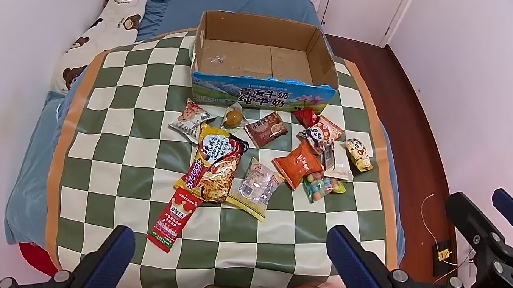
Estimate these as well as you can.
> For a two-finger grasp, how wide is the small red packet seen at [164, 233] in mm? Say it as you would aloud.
fifty-four millimetres
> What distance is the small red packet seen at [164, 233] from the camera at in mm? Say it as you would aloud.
four hundred forty-two millimetres
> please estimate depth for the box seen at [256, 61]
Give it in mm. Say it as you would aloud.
six hundred thirty-seven millimetres
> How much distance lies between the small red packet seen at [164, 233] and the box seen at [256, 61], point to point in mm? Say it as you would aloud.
five hundred twenty-one millimetres
